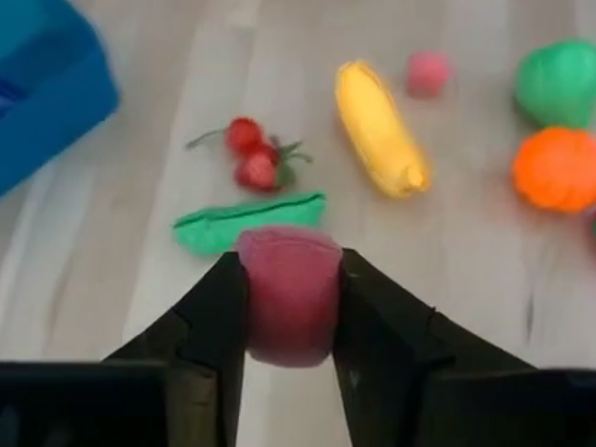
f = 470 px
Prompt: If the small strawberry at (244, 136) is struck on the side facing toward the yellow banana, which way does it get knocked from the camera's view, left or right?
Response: Left

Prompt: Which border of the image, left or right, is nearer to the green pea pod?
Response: Left

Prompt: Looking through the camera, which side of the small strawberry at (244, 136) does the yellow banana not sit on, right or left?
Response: Left

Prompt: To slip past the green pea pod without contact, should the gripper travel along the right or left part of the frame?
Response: Right

